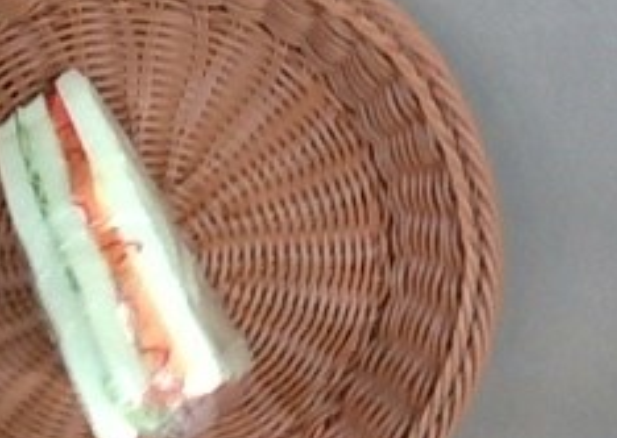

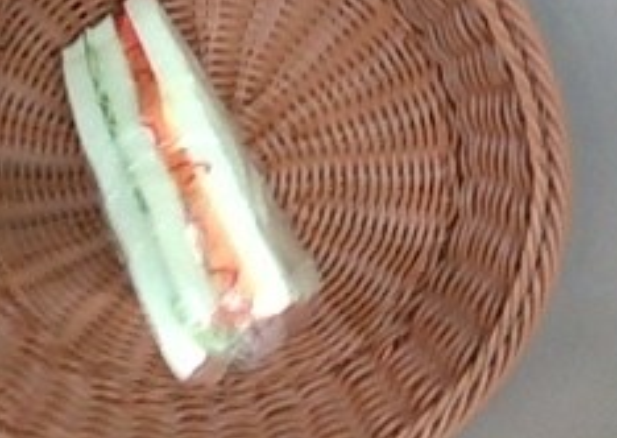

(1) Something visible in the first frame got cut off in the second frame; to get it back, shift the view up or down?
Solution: up
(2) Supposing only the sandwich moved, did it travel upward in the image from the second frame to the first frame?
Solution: no
